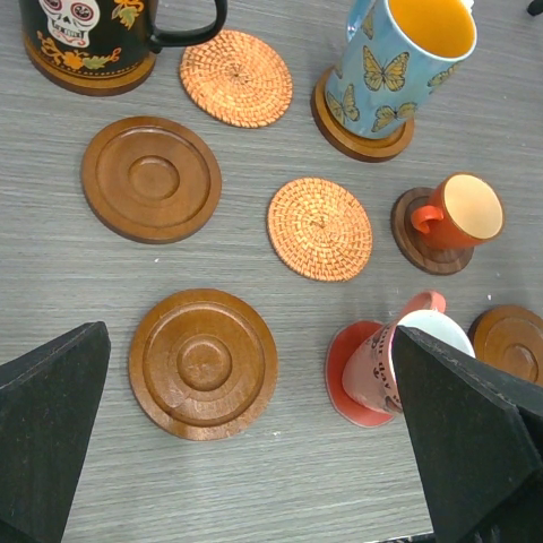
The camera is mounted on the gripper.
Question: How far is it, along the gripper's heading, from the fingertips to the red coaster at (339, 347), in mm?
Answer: 126 mm

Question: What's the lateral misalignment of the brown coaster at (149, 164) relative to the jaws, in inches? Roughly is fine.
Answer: Left 3 in

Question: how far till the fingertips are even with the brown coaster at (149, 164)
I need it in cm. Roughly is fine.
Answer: 24 cm

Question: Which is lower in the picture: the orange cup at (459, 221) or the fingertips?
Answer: The fingertips

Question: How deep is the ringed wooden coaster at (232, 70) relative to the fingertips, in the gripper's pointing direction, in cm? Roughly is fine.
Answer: 35 cm

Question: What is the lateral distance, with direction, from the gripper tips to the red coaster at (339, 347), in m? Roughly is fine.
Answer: Right 0.07 m

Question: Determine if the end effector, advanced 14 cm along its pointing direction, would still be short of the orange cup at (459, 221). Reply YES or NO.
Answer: YES

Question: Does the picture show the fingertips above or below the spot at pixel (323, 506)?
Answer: Above

